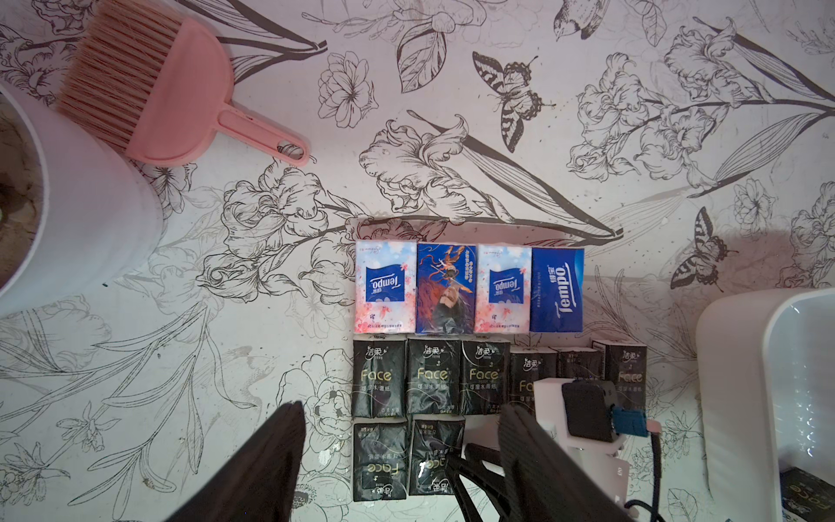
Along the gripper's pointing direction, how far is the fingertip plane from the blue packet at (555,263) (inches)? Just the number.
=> 6.7
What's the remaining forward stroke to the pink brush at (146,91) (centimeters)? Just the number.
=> 21.5
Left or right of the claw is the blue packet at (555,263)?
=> right
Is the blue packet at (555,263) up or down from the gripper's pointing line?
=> down
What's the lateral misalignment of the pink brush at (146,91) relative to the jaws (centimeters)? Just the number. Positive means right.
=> -21.6
